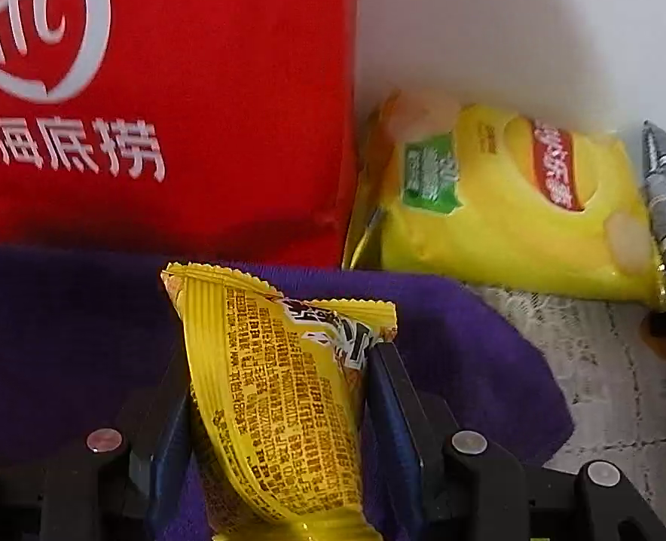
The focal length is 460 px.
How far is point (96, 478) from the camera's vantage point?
0.062 metres

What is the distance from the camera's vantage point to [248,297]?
0.107 meters

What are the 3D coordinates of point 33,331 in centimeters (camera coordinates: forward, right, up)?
(19.8, -14.9, -3.3)

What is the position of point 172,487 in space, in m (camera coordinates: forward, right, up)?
(0.075, -0.028, -0.040)

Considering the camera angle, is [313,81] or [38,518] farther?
[313,81]

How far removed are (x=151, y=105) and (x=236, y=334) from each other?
0.292ft

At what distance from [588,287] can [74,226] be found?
0.258 m

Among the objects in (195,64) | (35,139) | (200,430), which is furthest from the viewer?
(35,139)

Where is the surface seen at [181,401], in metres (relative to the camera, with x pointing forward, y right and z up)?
(0.086, -0.029, -0.026)

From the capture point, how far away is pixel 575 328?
214mm

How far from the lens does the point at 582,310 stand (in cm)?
22.0

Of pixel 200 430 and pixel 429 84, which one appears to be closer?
pixel 200 430

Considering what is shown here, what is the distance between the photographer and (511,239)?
20.4 centimetres

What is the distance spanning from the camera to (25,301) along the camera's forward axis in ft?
0.661

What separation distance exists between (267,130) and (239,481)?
0.106m

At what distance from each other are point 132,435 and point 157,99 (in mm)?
108

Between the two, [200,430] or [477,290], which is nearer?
[200,430]

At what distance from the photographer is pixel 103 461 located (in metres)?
0.066

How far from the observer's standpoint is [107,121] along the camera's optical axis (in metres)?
0.146

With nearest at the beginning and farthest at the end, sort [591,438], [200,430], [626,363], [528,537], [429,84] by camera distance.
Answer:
[528,537], [200,430], [591,438], [626,363], [429,84]

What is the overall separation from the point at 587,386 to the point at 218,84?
204 mm

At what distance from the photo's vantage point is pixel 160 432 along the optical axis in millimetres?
76

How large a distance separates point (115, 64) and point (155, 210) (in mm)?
68
